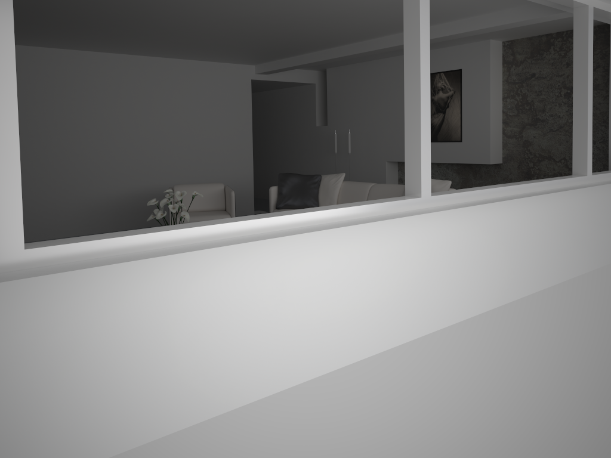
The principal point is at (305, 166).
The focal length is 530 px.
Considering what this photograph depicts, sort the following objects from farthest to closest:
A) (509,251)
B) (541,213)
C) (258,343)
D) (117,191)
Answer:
1. (117,191)
2. (541,213)
3. (509,251)
4. (258,343)

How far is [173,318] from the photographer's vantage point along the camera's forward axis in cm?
224

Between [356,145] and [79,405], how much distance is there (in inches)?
284

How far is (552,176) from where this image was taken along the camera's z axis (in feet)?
21.6

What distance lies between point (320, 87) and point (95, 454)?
8.15 meters

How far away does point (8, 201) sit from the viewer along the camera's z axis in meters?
1.56

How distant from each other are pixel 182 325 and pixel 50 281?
59 centimetres

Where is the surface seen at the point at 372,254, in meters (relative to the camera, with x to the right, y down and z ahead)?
(0.38, 0.50, 2.99)

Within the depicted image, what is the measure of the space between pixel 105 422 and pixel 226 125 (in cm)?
666

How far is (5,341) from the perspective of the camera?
6.06 ft

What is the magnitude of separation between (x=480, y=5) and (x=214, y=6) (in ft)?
8.28

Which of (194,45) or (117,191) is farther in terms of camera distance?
(117,191)

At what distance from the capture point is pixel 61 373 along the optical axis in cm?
196

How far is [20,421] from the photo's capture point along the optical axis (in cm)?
188

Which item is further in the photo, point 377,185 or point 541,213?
point 377,185

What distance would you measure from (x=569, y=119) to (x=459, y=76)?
1.53 metres

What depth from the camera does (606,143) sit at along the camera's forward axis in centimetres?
607

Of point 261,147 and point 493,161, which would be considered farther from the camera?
point 261,147

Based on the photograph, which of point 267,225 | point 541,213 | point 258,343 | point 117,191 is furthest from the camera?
point 117,191

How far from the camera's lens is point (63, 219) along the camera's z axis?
699 centimetres

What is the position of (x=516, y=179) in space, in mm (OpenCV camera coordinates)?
(2793, 183, 6958)

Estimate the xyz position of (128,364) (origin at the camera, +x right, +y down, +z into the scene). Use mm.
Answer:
(-715, 803, 2122)

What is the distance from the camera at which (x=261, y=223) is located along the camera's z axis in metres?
2.13
